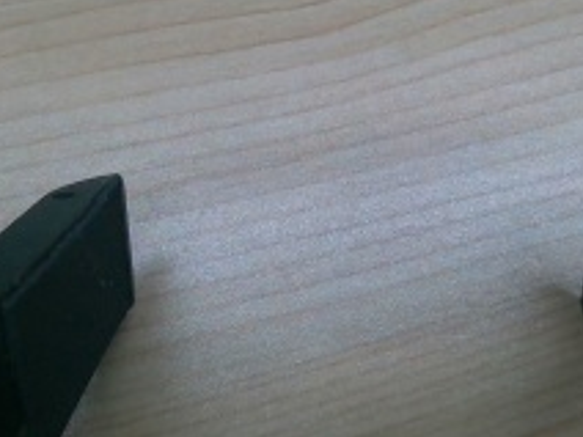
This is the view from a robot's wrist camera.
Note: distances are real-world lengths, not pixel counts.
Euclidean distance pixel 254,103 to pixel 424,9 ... 4.6 centimetres
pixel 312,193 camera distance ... 11.3 centimetres
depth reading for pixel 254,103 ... 12.2 centimetres
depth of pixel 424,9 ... 13.2 centimetres
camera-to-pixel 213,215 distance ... 11.2 centimetres
